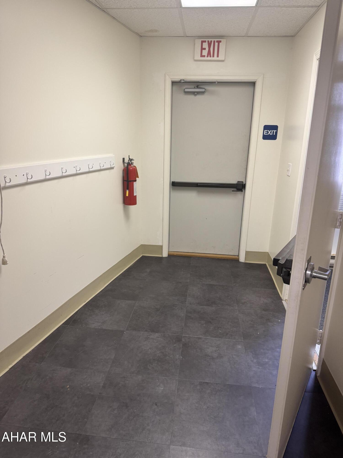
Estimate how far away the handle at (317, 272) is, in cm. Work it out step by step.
Opposite edges: (310, 256), (303, 289)
Real size ≈ 11.5 cm
Apparent size = √((310 − 303)² + (289 − 256)²) = 34 px
Focal length ≈ 320 px
Distance from the camera = focal length × real size ÷ apparent size = 320 × 11.5 ÷ 34 = 108.2 cm
